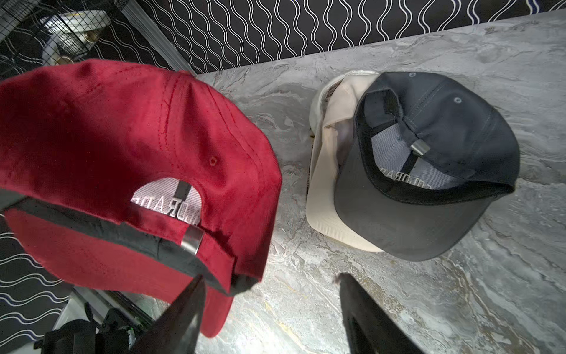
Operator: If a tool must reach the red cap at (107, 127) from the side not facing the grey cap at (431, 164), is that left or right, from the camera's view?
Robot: left
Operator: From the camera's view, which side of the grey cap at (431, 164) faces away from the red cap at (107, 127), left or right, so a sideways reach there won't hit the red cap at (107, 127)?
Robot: right
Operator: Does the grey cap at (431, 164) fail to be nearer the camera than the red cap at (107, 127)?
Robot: yes
